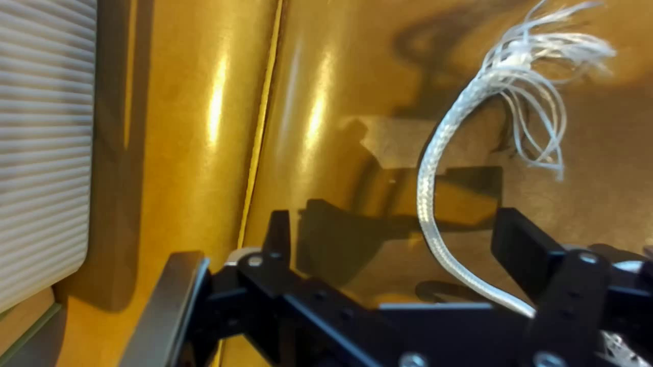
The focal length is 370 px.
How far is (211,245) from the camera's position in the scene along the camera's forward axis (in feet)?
0.714

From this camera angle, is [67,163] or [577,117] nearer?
[577,117]

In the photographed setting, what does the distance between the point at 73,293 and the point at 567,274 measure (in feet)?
0.917

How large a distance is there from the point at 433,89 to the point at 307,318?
141 millimetres

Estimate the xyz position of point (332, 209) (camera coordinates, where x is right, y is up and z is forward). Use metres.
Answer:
(0.004, -0.015, 0.204)

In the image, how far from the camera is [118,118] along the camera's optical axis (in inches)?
8.85

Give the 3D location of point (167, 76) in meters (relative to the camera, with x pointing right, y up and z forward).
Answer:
(-0.089, 0.060, 0.211)

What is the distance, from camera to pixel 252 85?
20.3 centimetres

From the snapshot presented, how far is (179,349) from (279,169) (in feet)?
0.439

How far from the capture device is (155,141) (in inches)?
8.57

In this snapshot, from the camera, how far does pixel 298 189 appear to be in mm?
205

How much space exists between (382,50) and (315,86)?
3.9 centimetres

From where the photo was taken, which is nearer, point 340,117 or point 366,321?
point 366,321

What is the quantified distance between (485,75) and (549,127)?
1.60 inches

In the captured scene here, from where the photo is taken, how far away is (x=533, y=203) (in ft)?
0.619

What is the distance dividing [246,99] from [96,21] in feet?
0.343

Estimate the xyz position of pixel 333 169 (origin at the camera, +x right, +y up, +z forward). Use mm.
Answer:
(4, 7, 200)

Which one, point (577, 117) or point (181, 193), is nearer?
point (577, 117)

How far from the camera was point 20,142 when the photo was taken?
7.28 inches

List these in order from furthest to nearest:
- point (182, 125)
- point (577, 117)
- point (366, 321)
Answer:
point (182, 125) > point (577, 117) > point (366, 321)

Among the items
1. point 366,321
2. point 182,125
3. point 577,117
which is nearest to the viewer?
point 366,321

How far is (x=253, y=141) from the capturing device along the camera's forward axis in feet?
0.686

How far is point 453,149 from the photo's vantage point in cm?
19.1
